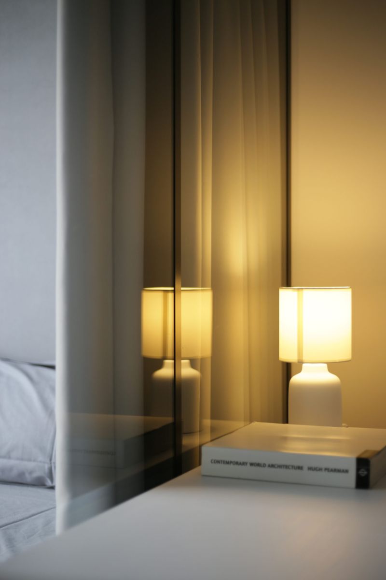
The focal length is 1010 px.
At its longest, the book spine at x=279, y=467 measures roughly 0.25 m.
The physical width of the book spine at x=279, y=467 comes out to 0.05 m.
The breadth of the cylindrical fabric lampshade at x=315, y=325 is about 0.15 m.
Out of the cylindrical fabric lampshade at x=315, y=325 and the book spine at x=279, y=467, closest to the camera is the book spine.
